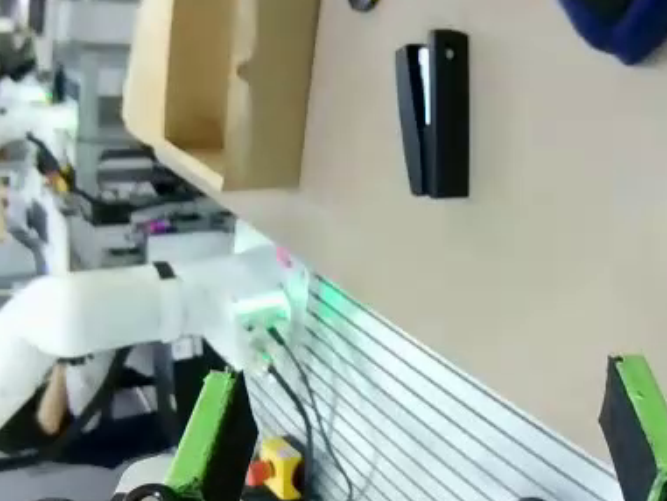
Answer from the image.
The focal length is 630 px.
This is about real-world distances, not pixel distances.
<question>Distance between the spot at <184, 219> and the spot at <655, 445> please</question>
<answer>Approximately 2597 mm</answer>
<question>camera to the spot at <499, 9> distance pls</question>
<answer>Approximately 409 mm</answer>
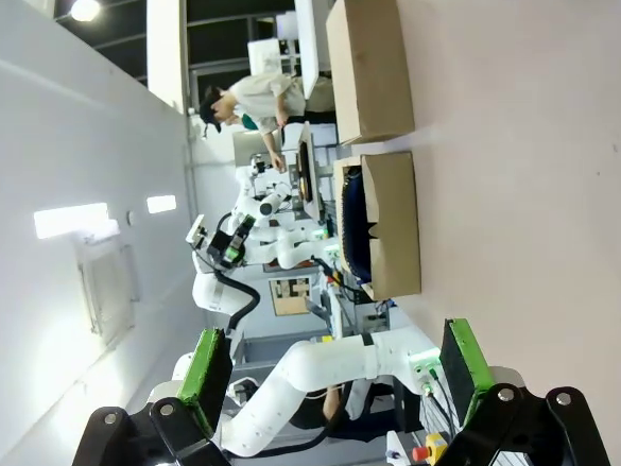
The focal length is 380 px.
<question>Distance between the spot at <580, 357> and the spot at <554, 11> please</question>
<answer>Approximately 274 mm</answer>
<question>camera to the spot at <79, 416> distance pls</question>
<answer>Approximately 2087 mm</answer>
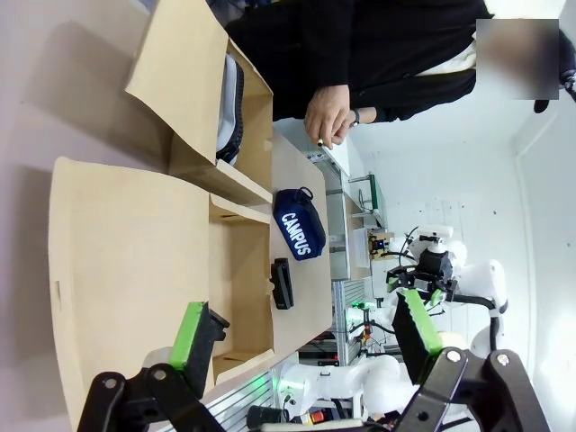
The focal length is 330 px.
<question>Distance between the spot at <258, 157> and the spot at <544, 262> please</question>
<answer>Approximately 3462 mm</answer>
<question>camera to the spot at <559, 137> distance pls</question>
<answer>Approximately 2320 mm</answer>
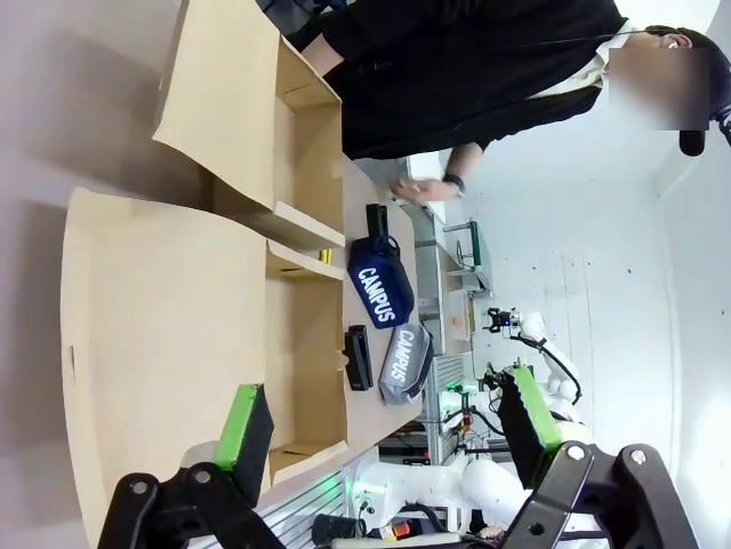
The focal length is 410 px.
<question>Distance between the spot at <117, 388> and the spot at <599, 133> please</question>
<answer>Approximately 3489 mm</answer>
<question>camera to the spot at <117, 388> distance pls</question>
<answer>Approximately 235 mm</answer>
